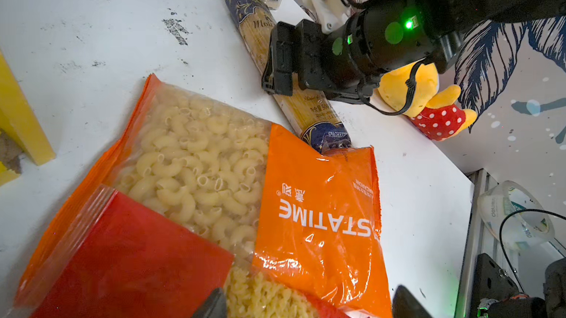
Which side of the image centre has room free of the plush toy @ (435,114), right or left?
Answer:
left
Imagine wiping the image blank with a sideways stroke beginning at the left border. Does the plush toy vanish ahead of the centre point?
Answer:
no
